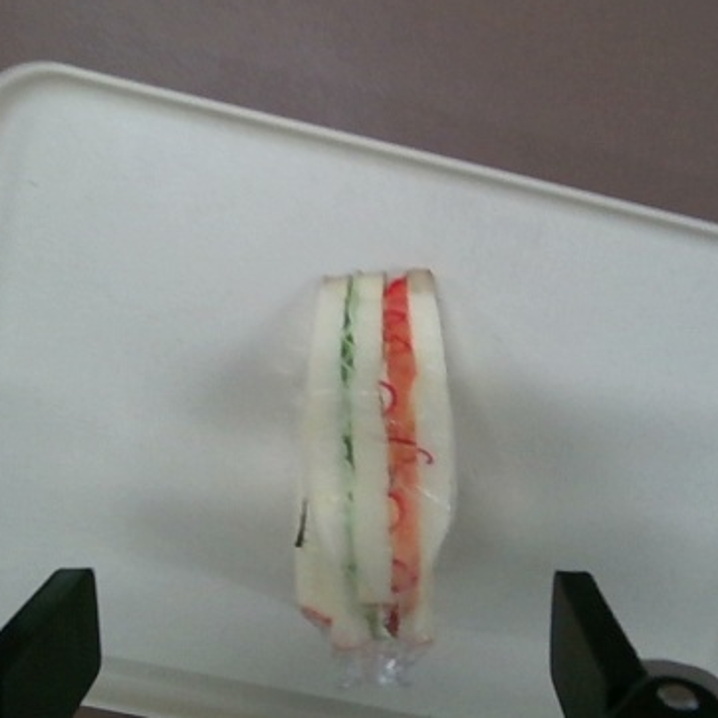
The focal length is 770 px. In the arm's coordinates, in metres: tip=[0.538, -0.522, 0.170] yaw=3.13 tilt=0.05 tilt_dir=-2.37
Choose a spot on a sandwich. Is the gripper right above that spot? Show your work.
Sandwich: pixel (377, 453)
Going straight down, the gripper lands at: (340, 447)
Error right in the image ~ 0.012 m
Error up in the image ~ -0.001 m
Image right, in the arm's axes = (cos(yaw), sin(yaw)) = (cos(3.13), sin(3.13)) = (-1.000, 0.012)
Image up, in the arm's axes = (-sin(yaw), cos(yaw)) = (-0.012, -1.000)
Move = error right * image right + error up * image up = 0.012 * (-1.000, 0.012) + (-0.001) * (-0.012, -1.000) = (-0.012, 0.001) m
Goal = tip + move = (0.538, -0.522) + (-0.012, 0.001) = (0.526, -0.521) m
Distance to move = sqrt((-0.012)**2 + 0.001**2) = 0.012 m
Lined up (within 0.02 m)? 0.012 < 0.02, so yes
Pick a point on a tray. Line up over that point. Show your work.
Tray: pixel (108, 346)
Going straight down, the gripper lands at: (340, 447)
Error right in the image ~ -0.098 m
Error up in the image ~ 0.028 m
Image right, in the arm's axes = (cos(yaw), sin(yaw)) = (cos(3.13), sin(3.13)) = (-1.000, 0.012)
Image up, in the arm's axes = (-sin(yaw), cos(yaw)) = (-0.012, -1.000)
Move = error right * image right + error up * image up = -0.098 * (-1.000, 0.012) + 0.028 * (-0.012, -1.000) = (0.098, -0.029) m
Goal = tip + move = (0.538, -0.522) + (0.098, -0.029) = (0.636, -0.551) m
Distance to move = sqrt(0.098**2 + (-0.029)**2) = 0.102 m
Lined up before the move (within 0.02 m)? 0.102 >= 0.02, so no
